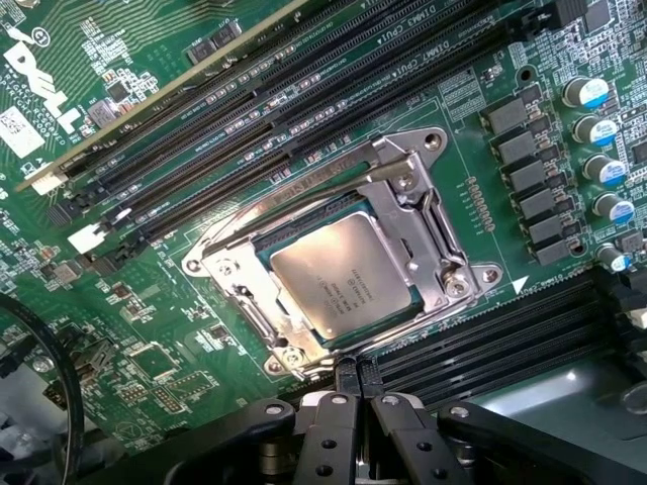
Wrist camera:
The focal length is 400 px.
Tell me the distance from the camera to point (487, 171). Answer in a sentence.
The distance from the camera to point (487, 171) comes out to 0.130 meters.
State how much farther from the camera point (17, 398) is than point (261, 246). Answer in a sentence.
The additional distance from the camera to point (17, 398), beyond point (261, 246), is 0.062 meters.
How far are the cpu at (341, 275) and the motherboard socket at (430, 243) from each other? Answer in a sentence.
The estimated distance from the motherboard socket at (430, 243) to the cpu at (341, 275) is 0.032 meters.
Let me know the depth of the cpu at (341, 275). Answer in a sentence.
The distance from the camera to the cpu at (341, 275) comes out to 0.139 meters.
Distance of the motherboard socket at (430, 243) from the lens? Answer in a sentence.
The estimated depth of the motherboard socket at (430, 243) from the camera is 0.134 meters.
